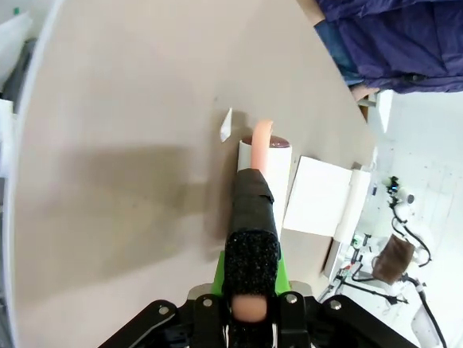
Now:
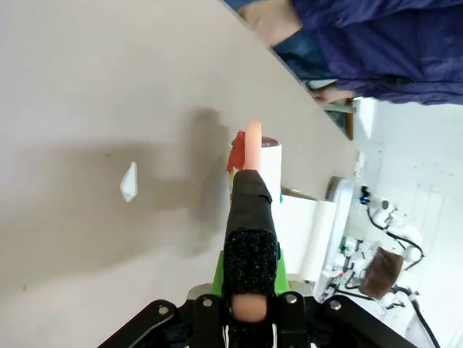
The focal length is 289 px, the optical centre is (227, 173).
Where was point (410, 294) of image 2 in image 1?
[417, 285]
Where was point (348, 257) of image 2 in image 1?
[357, 249]
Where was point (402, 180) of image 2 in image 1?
[412, 179]
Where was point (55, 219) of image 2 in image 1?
[169, 146]
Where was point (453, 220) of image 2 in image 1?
[460, 223]
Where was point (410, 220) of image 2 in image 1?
[418, 220]
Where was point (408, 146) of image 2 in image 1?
[420, 145]
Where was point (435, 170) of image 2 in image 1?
[445, 171]
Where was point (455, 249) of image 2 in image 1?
[460, 251]
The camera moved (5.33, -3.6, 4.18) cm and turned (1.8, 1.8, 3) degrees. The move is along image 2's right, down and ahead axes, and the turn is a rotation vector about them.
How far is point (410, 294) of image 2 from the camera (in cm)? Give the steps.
In image 1: (417, 285)
Lens distortion: too large to triangulate
Depth by eye ~ 95.9 cm
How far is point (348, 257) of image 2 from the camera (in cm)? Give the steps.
In image 1: (357, 249)
Lens distortion: too large to triangulate
Depth by eye ~ 202.8 cm
